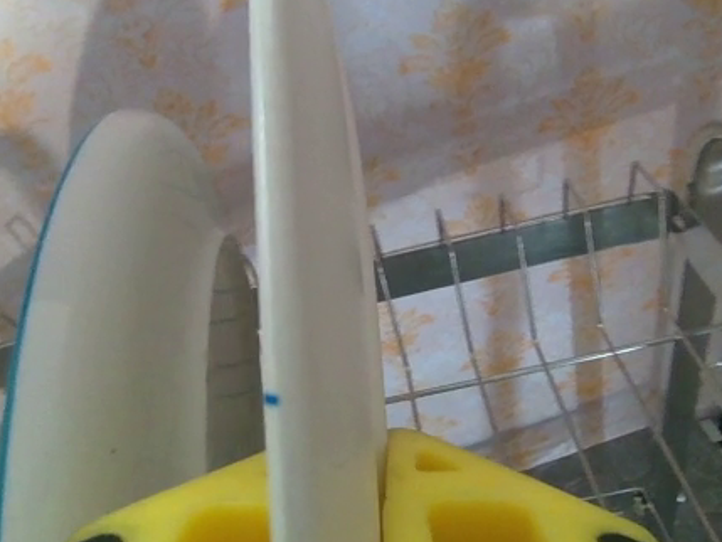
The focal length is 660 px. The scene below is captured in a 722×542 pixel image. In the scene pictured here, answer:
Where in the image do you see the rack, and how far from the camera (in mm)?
(566, 246), 311 mm

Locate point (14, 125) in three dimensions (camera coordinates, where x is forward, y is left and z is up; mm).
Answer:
(301, 163, 69)

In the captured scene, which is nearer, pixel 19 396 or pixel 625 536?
pixel 625 536

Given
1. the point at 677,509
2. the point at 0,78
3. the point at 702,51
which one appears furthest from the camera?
the point at 677,509

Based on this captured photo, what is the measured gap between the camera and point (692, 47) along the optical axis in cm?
35.3

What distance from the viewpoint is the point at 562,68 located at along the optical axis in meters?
0.345

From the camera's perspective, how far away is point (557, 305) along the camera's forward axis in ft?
1.546

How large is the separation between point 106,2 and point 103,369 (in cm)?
22.5

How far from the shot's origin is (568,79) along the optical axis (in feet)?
1.151

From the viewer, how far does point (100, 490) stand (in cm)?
9.9

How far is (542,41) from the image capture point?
33.2cm

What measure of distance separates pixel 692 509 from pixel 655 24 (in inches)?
14.08

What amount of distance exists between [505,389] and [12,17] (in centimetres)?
41.5

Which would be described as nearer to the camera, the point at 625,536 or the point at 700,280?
the point at 625,536

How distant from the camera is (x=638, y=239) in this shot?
312 millimetres

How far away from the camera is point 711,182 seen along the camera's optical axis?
0.904ft

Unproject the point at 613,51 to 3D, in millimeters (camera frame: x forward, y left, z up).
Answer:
(344, -136, 118)
